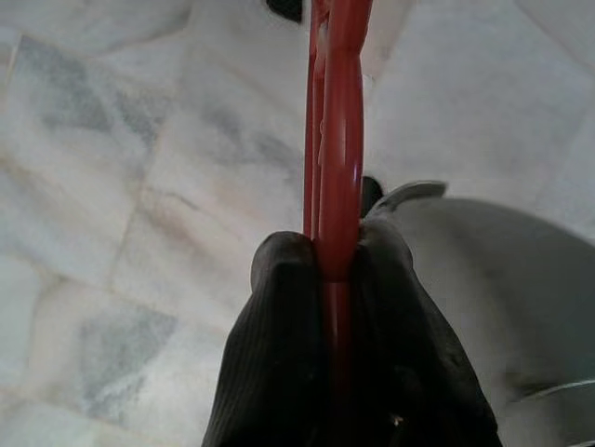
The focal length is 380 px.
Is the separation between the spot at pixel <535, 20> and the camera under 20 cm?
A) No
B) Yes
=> A) No
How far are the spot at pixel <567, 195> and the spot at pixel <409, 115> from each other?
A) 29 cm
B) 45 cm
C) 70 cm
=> A) 29 cm
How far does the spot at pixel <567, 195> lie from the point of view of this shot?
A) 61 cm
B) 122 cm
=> A) 61 cm
